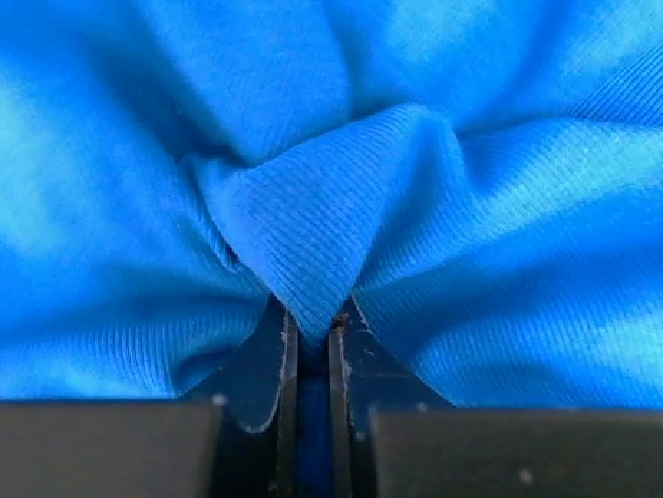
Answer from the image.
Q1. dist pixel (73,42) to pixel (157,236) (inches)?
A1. Around 2.1 inches.

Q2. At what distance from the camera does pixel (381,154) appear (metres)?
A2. Pixel (381,154) sits about 0.133 metres away.

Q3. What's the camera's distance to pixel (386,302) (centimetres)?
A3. Pixel (386,302) sits about 14.0 centimetres away.

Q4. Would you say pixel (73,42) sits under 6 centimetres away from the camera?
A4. No.

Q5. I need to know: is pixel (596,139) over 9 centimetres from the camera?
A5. Yes.

